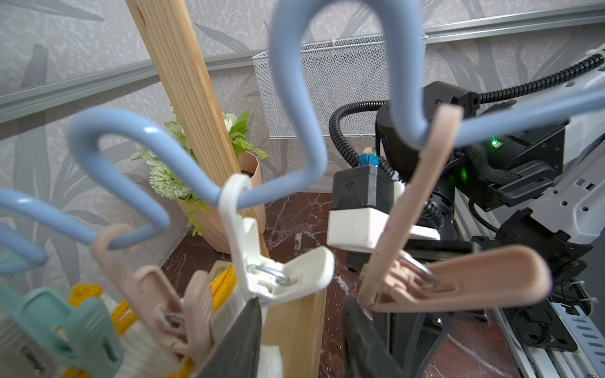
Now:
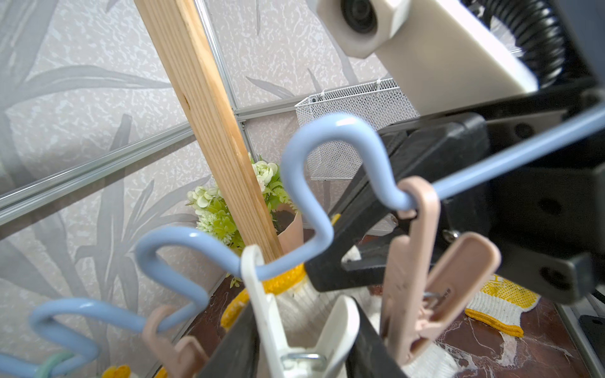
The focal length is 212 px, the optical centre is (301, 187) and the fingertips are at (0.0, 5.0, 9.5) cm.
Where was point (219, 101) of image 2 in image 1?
[181, 17]
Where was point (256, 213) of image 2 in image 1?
[222, 149]
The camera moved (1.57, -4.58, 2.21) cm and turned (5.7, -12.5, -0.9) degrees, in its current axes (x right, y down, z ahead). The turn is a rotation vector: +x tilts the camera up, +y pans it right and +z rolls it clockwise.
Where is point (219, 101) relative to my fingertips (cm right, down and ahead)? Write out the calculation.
Same point in image 1: (181, 17)
Lens distortion: small, but non-square pixels can throw off triangulation
Estimated depth ≈ 19.1 cm
Right of the camera ≈ -7.4 cm
Down from the camera ≈ -7.3 cm
Offset = (right, down, depth) - fingertips = (-7.4, -7.3, 19.1) - (0.0, 5.0, 9.5) = (-7.4, -12.3, 9.6) cm
Between the fingers? no
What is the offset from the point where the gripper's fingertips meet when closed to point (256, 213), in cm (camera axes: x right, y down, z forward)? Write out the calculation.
Same point in image 1: (222, 149)
Lens distortion: small, but non-square pixels can throw off triangulation
Estimated depth ≈ 24.6 cm
Right of the camera ≈ -5.2 cm
Down from the camera ≈ 2.8 cm
Offset = (right, down, depth) - fingertips = (-5.2, 2.8, 24.6) - (0.0, 5.0, 9.5) = (-5.2, -2.2, 15.1) cm
Between the fingers? no
